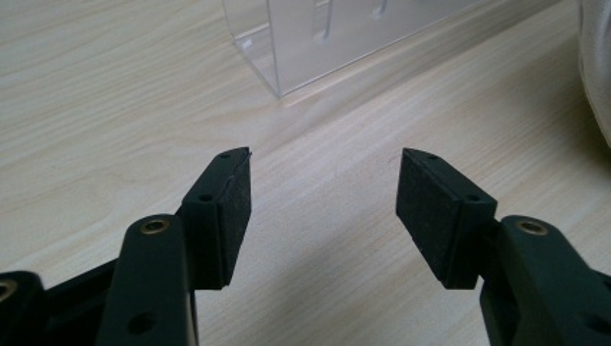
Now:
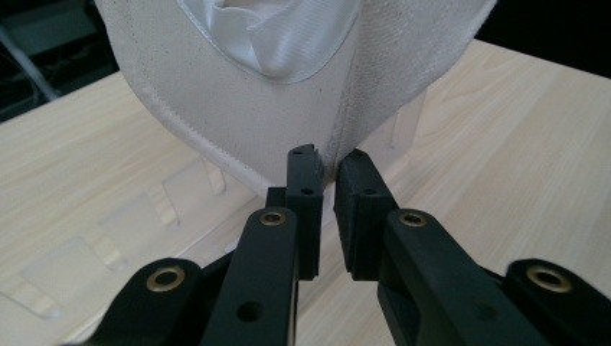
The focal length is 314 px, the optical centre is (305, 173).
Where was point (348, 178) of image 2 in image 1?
on the gripper
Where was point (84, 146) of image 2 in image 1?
out of view
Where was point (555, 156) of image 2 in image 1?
out of view
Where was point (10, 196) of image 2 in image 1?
out of view
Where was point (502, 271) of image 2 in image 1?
out of view
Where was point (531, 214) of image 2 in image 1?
out of view
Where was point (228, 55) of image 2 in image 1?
out of view
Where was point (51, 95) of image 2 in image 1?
out of view
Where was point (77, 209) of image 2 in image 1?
out of view
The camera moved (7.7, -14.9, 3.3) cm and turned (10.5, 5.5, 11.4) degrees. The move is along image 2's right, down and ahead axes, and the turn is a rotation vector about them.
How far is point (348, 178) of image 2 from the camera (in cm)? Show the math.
In image 1: it moves with the camera, so can't triangulate
Depth ≈ 9.4 cm
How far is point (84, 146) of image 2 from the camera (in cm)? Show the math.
In image 1: out of view, so can't triangulate
Depth ≈ 30.9 cm
